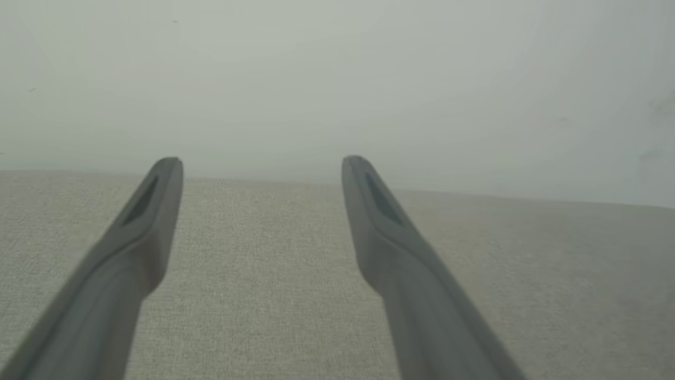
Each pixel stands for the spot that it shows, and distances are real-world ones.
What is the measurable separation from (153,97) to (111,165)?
143mm

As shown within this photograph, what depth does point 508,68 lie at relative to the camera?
2.177 ft

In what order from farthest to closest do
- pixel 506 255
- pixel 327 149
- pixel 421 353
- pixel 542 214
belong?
pixel 327 149 > pixel 542 214 > pixel 506 255 > pixel 421 353

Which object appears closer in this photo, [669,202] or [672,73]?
[672,73]

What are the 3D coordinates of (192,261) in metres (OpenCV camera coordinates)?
(-0.125, 0.061, 0.346)

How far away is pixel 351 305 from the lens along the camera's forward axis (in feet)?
1.11

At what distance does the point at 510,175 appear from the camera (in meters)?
0.77

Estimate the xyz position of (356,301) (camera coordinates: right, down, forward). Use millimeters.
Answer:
(14, 88, 343)

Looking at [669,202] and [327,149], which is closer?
[327,149]

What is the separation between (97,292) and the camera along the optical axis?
0.06 metres

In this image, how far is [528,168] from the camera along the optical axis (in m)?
0.77

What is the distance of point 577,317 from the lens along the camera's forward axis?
379 mm

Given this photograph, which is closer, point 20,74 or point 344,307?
point 344,307

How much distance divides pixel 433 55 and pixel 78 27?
1.723 feet

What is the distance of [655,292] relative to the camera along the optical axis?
0.43 metres

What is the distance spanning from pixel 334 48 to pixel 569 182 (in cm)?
51.5

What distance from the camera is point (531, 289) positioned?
0.40 meters

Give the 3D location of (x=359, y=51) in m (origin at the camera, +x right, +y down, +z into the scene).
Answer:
(0.034, -0.209, 0.602)

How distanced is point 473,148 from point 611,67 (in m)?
0.25

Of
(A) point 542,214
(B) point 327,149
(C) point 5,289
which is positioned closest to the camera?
(C) point 5,289

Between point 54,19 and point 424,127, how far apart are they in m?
0.58

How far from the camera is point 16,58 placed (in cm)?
50.6

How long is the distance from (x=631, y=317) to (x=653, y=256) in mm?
139
